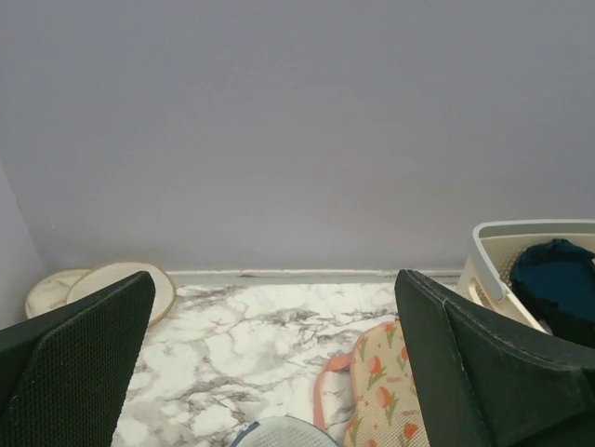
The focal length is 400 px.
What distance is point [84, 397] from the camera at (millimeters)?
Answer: It's about 96 millimeters away.
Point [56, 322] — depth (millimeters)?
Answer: Somewhere near 92 millimeters.
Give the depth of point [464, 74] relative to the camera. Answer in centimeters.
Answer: About 58.7 centimeters.
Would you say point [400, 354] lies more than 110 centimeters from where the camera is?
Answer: No.
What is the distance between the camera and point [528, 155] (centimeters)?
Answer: It's roughly 69.1 centimeters from the lens.
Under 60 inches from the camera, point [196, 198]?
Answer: Yes.
